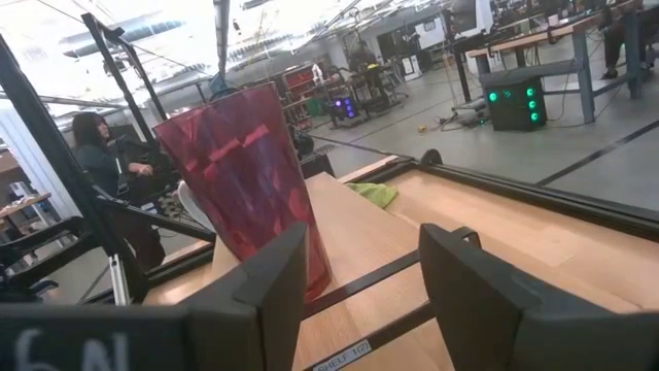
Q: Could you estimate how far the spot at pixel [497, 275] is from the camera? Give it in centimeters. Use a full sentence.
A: The estimated depth of the spot at pixel [497, 275] from the camera is 7.2 centimeters.
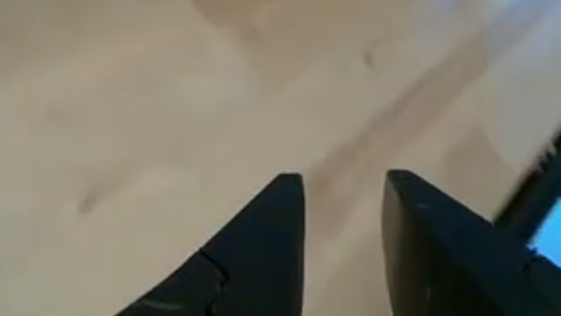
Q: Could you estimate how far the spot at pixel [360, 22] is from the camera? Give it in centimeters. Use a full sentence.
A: The estimated depth of the spot at pixel [360, 22] from the camera is 40.2 centimeters.
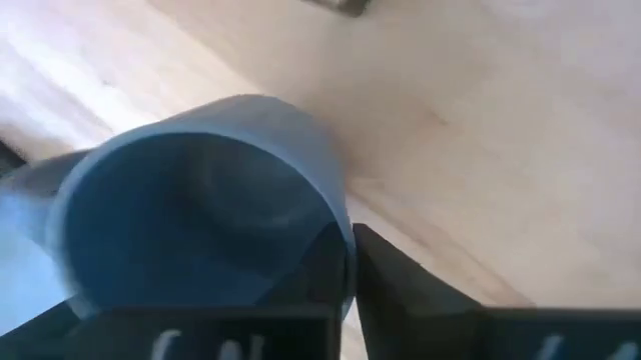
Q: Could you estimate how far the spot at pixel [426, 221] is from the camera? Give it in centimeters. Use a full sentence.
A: The estimated depth of the spot at pixel [426, 221] from the camera is 17.3 centimeters.
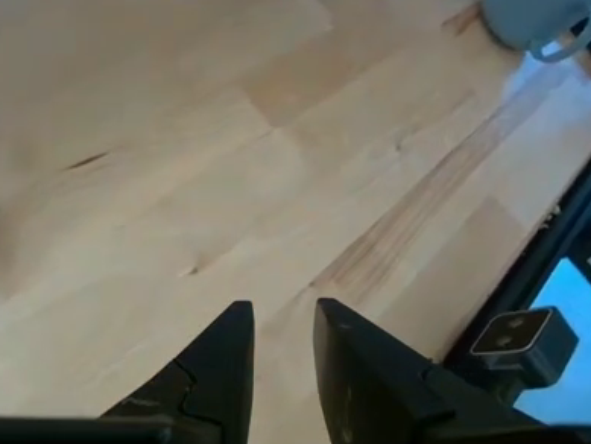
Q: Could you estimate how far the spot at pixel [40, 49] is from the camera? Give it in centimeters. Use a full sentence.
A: The estimated depth of the spot at pixel [40, 49] from the camera is 28.4 centimeters.
